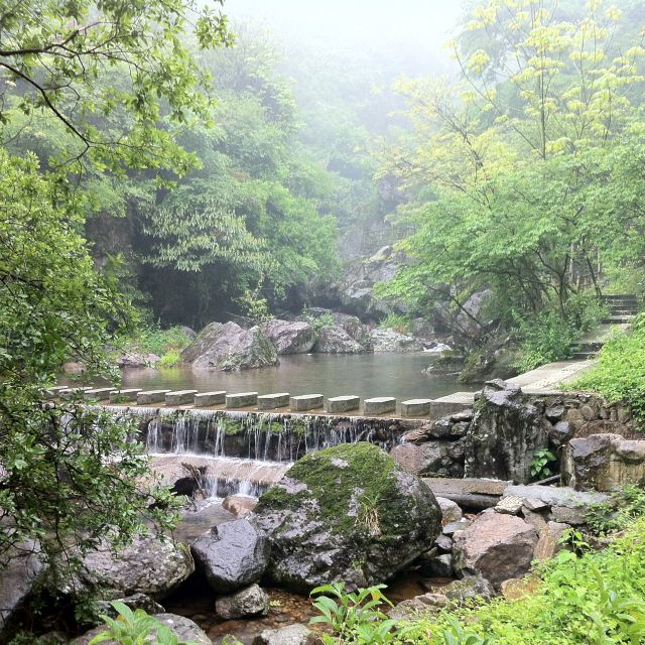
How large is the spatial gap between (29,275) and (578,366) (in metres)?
9.63

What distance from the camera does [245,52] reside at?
3528 cm

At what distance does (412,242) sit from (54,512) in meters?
12.5

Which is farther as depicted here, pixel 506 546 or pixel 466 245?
pixel 466 245

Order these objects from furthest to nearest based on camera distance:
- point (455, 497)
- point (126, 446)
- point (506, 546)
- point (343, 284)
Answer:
point (343, 284)
point (455, 497)
point (506, 546)
point (126, 446)

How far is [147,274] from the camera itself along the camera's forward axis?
2695 cm

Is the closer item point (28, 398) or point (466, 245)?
point (28, 398)

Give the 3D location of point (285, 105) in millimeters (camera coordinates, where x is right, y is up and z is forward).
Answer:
(-2349, 13869, 36156)

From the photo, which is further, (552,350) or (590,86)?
(590,86)

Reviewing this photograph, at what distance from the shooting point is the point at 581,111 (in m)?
16.9

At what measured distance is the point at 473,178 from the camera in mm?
18469

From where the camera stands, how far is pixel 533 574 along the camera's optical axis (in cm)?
451

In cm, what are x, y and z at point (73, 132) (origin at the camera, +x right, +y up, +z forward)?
(-178, 135, 404)

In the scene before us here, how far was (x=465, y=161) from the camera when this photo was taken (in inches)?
805

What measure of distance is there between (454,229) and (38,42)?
11.0 meters

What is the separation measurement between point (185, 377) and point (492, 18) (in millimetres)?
14515

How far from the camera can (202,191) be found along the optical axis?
26609 millimetres

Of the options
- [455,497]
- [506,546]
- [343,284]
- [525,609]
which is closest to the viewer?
[525,609]

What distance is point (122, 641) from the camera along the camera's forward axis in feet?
7.39

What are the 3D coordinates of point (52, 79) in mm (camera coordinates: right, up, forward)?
(-1925, 1738, 4043)

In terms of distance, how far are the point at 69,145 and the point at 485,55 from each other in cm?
1436

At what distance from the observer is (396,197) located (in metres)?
38.7

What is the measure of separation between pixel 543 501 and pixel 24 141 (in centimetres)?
2018
